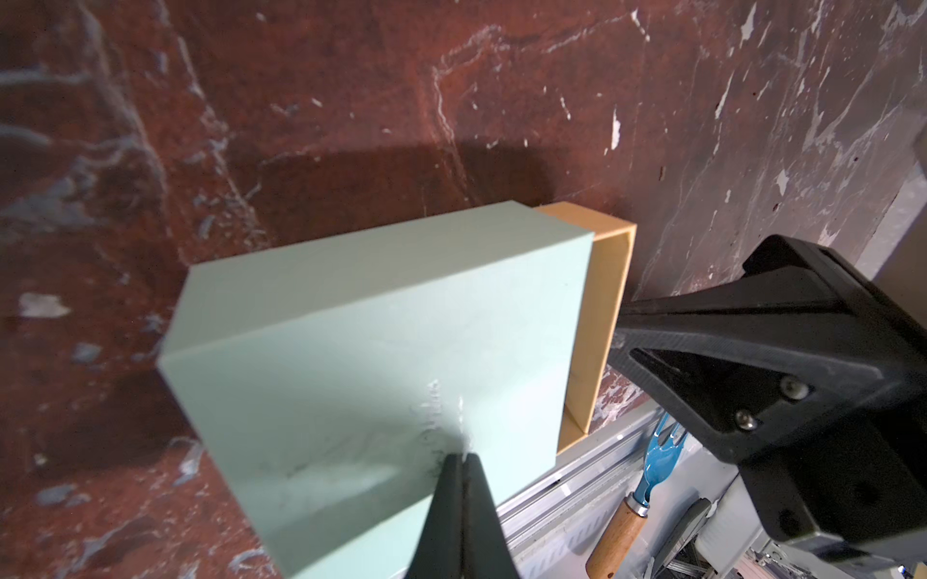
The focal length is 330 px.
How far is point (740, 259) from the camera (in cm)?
23.7
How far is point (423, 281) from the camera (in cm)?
6.6
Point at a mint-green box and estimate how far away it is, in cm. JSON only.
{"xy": [351, 351], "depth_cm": 6.3}
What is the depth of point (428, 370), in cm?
7.4
